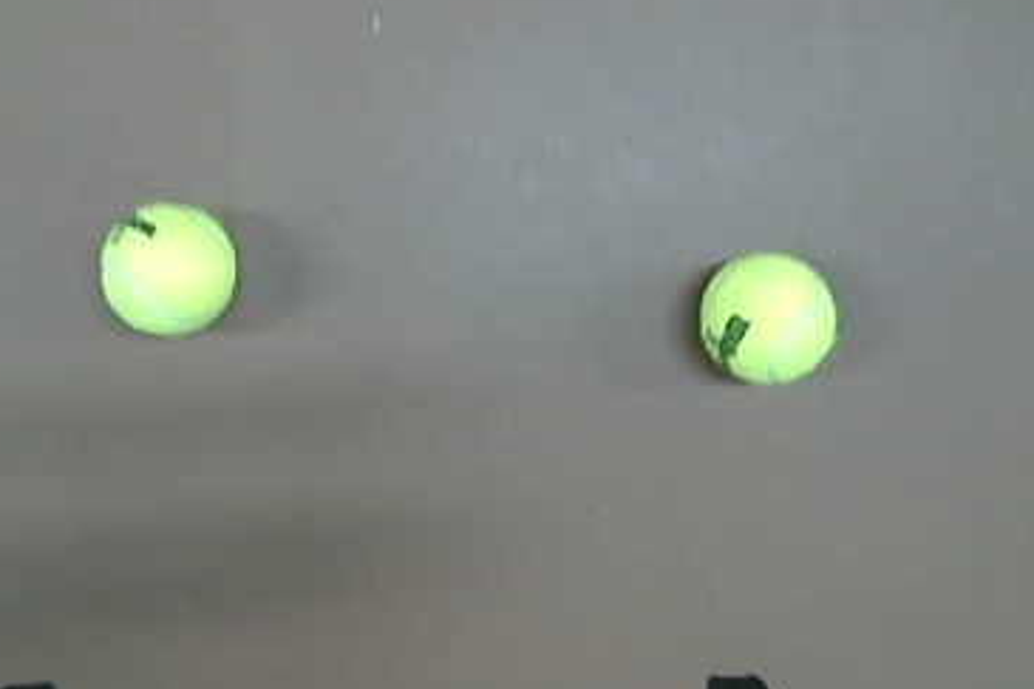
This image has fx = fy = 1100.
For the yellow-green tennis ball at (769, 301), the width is 0.07 metres.
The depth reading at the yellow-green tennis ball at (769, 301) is 0.55 metres.
